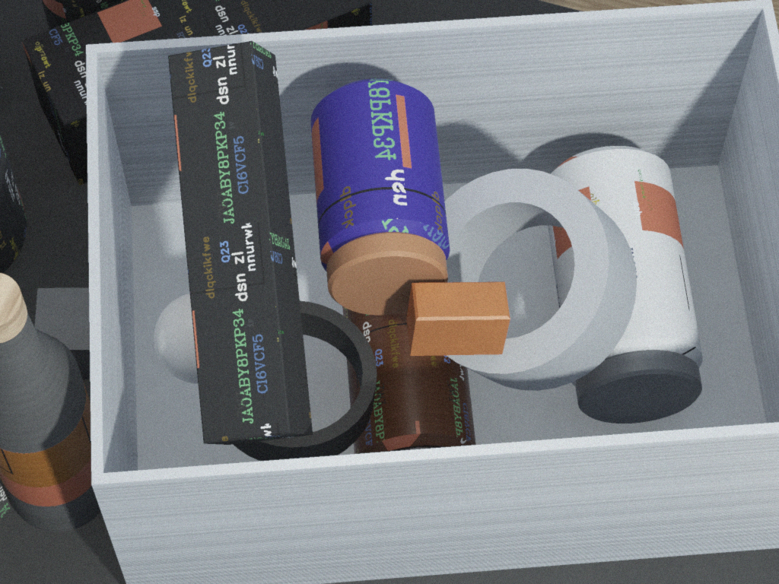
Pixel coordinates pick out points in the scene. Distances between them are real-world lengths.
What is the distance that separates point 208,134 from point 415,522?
232mm

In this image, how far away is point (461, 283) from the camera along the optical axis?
1.03 m

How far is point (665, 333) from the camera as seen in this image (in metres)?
1.10

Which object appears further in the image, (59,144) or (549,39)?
(59,144)

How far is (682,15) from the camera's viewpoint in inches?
42.79

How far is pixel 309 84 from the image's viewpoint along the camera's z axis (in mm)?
1117

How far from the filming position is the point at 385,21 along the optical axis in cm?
128.9

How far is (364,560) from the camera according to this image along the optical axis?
108.1 centimetres

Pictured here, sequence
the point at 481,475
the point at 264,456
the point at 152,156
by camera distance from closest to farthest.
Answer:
the point at 481,475, the point at 264,456, the point at 152,156

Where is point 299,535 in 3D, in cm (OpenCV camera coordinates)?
(-4.8, 12.9, 103.9)

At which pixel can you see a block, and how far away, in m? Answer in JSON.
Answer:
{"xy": [457, 318], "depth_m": 1.014}

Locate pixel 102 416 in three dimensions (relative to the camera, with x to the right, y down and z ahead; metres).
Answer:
(-0.142, 0.062, 0.972)

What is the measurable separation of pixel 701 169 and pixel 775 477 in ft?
0.90

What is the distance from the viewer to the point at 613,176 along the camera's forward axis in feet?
3.74

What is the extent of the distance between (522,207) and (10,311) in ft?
0.97

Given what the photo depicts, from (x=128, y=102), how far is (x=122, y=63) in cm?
3.9

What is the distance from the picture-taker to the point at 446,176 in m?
1.22

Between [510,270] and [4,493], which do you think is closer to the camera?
[4,493]

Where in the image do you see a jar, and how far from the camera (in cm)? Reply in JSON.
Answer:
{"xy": [663, 300], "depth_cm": 110.7}
